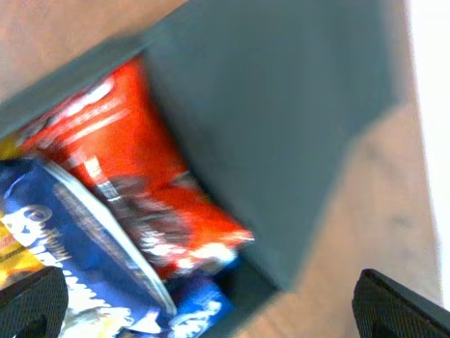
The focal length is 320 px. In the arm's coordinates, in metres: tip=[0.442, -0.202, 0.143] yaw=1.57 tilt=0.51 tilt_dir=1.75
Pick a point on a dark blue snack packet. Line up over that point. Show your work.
Dark blue snack packet: at (28, 193)
Going straight down, the gripper lands at: (125, 183)
Error right in the picture ≈ -0.045 m
Error up in the picture ≈ 0.006 m, ignoring height (the point only appears below the landing spot because of the viewpoint)
Picture right, in the arm's axes = (cos(yaw), sin(yaw)) = (cos(1.57), sin(1.57)) = (0.001, 1.000)
Picture up, in the arm's axes = (-sin(yaw), cos(yaw)) = (-1.000, 0.001)
Move = error right × picture right + error up × picture up = -0.045 × (0.001, 1.000) + 0.006 × (-1.000, 0.001) = (-0.006, -0.045) m
Goal = tip + move = (0.442, -0.202) + (-0.006, -0.045) = (0.436, -0.247) m
Distance to move = √((-0.006)² + (-0.045)²) = 0.045 m
Lined up already (within 0.02 m)? 0.045 ≥ 0.02, so no
